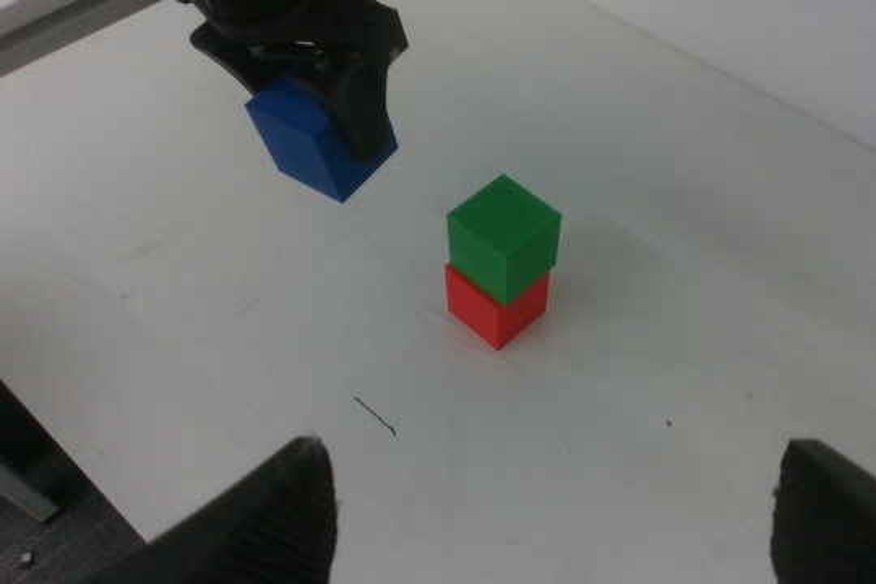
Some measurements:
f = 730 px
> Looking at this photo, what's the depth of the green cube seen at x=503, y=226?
Around 0.435 m
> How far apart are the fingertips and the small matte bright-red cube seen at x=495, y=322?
Around 0.365 m
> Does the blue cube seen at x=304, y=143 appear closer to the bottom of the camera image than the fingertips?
No
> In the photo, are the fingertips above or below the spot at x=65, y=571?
Above
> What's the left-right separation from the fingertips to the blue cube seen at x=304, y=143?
0.110 m to the left
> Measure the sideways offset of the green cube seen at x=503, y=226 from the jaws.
0.017 m to the left
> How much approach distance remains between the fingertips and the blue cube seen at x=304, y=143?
Around 0.252 m
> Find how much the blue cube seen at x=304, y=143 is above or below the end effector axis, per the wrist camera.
0.015 m up
